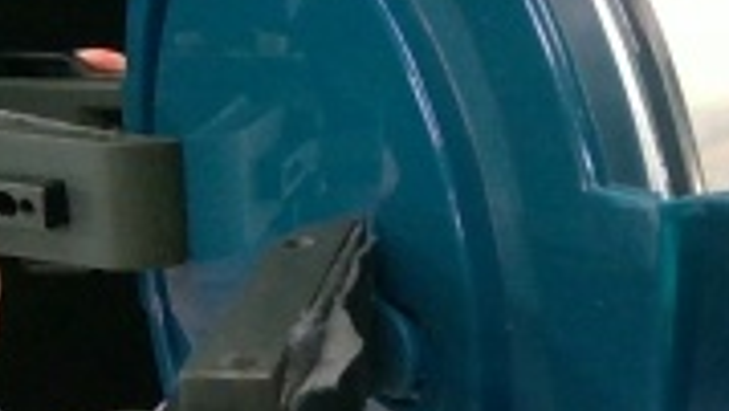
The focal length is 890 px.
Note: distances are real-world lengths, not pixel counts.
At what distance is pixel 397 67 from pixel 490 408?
0.036 metres

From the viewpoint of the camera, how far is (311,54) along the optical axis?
4.41 inches

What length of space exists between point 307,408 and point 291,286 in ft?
0.044

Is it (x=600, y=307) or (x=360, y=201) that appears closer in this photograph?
(x=600, y=307)

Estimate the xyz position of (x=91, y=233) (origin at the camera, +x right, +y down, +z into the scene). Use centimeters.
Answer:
(-4.8, 0.5, 17.2)

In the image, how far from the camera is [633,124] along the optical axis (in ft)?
0.233

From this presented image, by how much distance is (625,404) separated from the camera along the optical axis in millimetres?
68

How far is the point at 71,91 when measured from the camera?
0.230m

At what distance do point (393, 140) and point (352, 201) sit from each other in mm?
12

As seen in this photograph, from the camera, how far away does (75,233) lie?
0.567 ft

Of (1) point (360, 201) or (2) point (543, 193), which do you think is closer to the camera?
(2) point (543, 193)

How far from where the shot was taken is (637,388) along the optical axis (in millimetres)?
67

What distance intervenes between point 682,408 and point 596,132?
0.075ft

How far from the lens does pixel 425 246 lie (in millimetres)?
90

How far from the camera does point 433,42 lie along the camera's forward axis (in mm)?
88

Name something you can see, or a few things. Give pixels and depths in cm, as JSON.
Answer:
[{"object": "lid", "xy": [331, 50], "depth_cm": 10.6}]

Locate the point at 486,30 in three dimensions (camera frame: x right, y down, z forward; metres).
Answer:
(0.011, -0.016, 0.080)

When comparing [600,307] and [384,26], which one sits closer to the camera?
[600,307]
